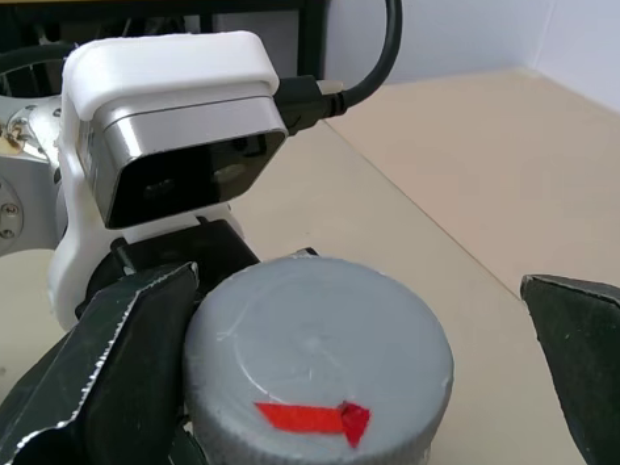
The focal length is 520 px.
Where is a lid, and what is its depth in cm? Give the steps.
Position in the image: (319, 363)
Endpoints: (186, 344), (439, 425)
Size in pixels = √((439 − 186)² + (425 − 344)²) = 266 px
Real size ≈ 4.2 cm
Depth = focal length × real size / size in pixels = 520 × 4.2 / 266 = 8.2 cm
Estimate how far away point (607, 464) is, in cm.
7.6
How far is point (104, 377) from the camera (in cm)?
6.1
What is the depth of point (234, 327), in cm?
8.9
